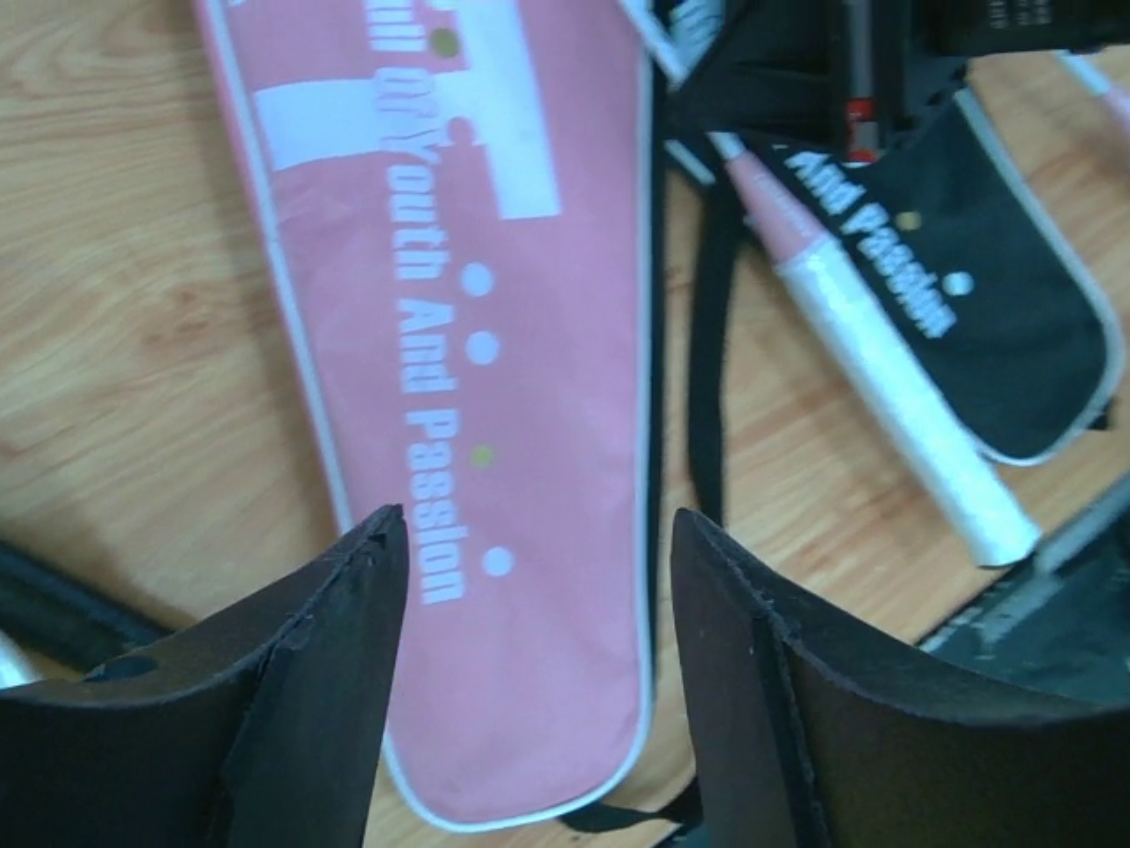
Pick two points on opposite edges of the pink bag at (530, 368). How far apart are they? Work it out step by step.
Actual size ≈ 13.7 cm
Edges: (314, 423), (657, 337)
Apparent size = √((657 − 314)² + (423 − 337)²) = 354 px
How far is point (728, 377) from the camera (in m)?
0.340
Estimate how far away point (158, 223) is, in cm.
27.7
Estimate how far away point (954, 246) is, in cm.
35.5
